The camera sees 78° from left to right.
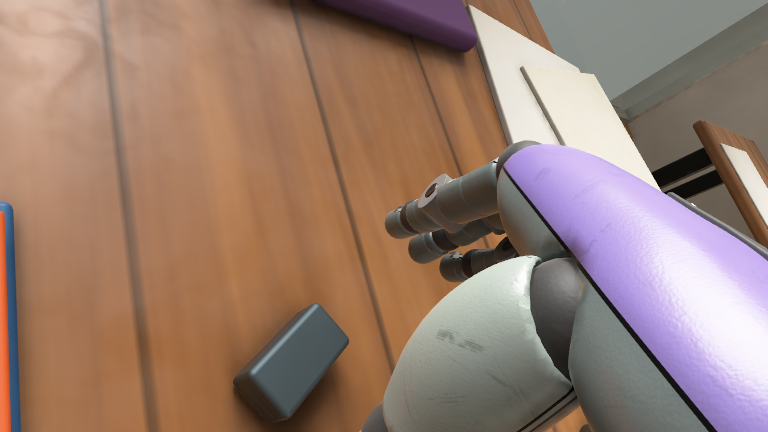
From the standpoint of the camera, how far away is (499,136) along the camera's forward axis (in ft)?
1.43

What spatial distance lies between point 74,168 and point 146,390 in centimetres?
9.7

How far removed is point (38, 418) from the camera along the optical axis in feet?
0.52

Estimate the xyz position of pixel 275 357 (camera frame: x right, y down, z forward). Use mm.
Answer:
(-45, 59, 196)

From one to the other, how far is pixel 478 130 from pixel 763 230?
1056mm

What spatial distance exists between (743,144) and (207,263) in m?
1.65

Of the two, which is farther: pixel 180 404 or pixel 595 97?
pixel 595 97

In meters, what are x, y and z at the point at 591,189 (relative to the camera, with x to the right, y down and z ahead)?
(0.040, -0.005, 0.090)

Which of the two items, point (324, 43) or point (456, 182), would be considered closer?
point (456, 182)

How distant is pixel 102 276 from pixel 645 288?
193 mm

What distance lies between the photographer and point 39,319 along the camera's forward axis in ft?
0.56

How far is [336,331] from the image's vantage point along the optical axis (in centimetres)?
21.9

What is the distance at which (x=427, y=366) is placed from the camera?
87 millimetres

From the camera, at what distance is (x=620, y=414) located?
2.39 inches

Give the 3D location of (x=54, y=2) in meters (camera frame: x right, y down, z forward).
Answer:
(-0.156, -0.101, 0.224)

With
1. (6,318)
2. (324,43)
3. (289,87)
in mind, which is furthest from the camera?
(324,43)

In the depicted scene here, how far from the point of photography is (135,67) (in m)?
0.24

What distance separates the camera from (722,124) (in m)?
2.18

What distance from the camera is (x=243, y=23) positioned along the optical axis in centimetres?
29.5

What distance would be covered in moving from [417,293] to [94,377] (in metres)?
0.17

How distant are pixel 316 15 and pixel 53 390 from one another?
28.2 centimetres

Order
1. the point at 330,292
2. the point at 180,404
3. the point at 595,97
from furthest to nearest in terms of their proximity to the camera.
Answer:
the point at 595,97 → the point at 330,292 → the point at 180,404

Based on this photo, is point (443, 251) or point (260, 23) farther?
point (260, 23)
